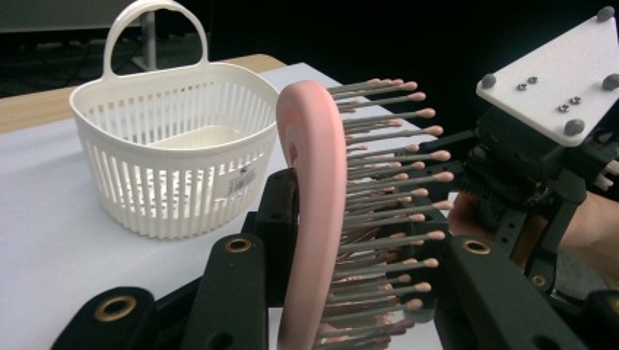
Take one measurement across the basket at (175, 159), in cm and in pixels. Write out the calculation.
Physical size ≈ 16.6 cm
Edges: (101, 202), (226, 63)
Size in the image = sqrt((226 - 101)^2 + (202 - 63)^2) = 187 px
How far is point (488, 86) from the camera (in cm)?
16.9
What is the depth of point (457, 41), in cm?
114.1
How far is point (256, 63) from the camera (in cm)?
62.9
